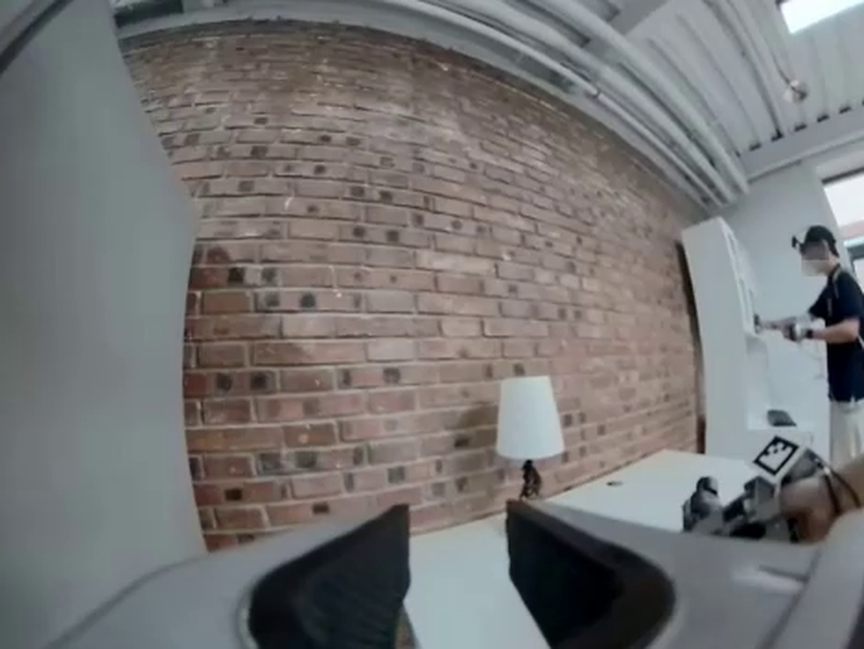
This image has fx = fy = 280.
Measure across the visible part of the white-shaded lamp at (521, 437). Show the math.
Actual span ~ 14.3 cm
Edges: (497, 441), (561, 433)
Span in the image = sqrt((561 - 497)**2 + (441 - 433)**2) = 64 px
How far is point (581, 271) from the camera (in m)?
0.906
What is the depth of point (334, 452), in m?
0.568
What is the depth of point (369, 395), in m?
0.608
